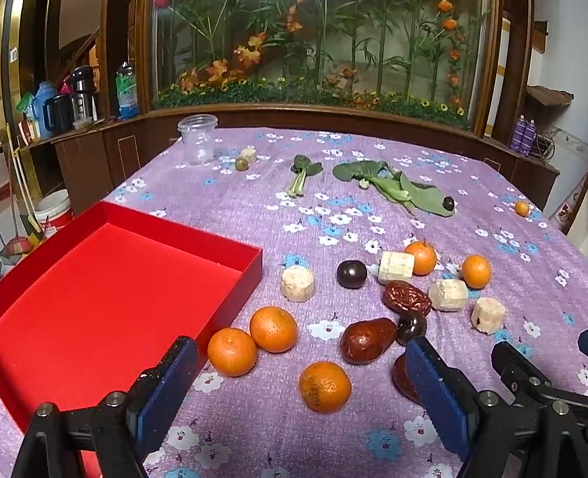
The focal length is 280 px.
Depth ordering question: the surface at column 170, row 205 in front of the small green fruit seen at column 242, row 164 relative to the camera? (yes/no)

yes

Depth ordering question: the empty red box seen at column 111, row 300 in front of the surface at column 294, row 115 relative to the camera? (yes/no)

yes

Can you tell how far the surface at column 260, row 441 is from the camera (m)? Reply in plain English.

The distance from the camera to the surface at column 260, row 441 is 0.138 m.

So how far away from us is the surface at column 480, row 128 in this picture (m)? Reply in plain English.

The surface at column 480, row 128 lies at roughly 1.214 m from the camera.

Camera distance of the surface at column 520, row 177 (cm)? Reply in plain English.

The distance from the camera to the surface at column 520, row 177 is 117.5 cm.

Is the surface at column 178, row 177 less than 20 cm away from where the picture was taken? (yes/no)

no

